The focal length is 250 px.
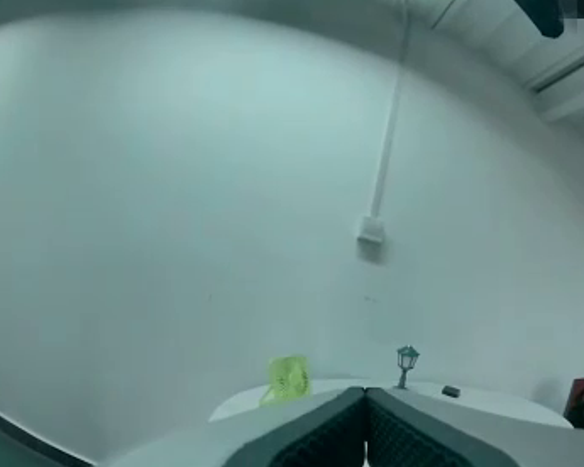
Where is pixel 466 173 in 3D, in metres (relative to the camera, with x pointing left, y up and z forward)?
(-0.809, 0.313, 1.021)

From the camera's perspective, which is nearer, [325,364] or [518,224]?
[325,364]

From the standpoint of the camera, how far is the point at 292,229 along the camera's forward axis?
37.97 inches

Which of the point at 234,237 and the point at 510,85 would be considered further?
the point at 510,85

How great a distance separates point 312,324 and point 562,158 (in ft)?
6.33

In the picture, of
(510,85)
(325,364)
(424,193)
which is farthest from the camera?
(510,85)

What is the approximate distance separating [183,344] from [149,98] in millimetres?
983

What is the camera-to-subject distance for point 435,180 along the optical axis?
1.01 meters

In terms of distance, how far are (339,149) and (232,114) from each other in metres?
0.45

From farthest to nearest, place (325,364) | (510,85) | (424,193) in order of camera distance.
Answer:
(510,85) > (424,193) > (325,364)

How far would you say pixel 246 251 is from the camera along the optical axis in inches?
37.36

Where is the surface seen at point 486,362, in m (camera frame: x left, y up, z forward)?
(-0.914, -0.630, 0.894)

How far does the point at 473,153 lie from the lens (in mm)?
1040

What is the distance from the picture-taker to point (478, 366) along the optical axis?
2.927ft

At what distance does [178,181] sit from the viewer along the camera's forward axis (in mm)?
977

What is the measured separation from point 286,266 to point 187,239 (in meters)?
0.38

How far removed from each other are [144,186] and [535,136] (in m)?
2.08

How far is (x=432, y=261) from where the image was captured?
958 mm

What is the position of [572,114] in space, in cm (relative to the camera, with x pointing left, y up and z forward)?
(-196.9, 99.9, 109.0)

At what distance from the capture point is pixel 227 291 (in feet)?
3.04

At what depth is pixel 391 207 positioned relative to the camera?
3.232ft

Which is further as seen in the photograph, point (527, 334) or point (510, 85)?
point (510, 85)

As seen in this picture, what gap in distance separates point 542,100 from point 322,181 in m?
1.66
